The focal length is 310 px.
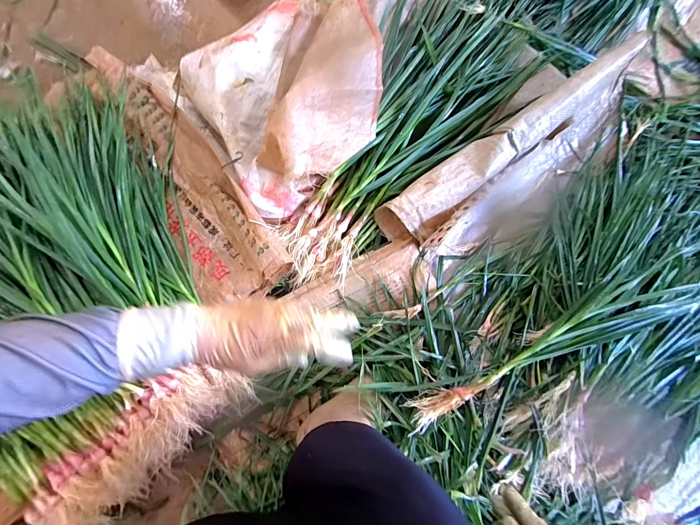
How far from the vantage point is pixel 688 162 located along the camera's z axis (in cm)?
64.8

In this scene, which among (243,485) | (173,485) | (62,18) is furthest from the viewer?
(62,18)

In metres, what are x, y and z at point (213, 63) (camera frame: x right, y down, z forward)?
(-0.229, -0.335, 0.523)

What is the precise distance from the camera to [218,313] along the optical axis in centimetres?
30.4

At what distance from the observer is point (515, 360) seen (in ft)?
1.621

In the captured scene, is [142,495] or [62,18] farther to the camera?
[62,18]

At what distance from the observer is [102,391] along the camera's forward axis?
25.8 centimetres

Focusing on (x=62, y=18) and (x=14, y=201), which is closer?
(x=14, y=201)

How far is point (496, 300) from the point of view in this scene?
56.7 cm

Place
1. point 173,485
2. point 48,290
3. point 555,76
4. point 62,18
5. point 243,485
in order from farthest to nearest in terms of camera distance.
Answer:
point 62,18, point 555,76, point 173,485, point 243,485, point 48,290

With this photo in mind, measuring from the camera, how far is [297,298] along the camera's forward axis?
555 millimetres

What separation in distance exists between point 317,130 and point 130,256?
0.345m

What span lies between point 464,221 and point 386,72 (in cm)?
31.7

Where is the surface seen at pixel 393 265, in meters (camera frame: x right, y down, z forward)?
(0.079, 0.005, 0.563)

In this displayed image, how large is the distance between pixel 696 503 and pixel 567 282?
0.492 m

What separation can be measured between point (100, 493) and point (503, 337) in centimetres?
69.0

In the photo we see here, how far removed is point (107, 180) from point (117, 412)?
1.226 feet

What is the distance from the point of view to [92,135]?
1.725ft

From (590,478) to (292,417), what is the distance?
0.529 m

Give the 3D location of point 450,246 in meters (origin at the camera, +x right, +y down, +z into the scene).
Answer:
(0.191, -0.030, 0.591)

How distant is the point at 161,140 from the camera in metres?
0.592

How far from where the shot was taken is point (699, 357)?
593 mm

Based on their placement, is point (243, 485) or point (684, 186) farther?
point (684, 186)
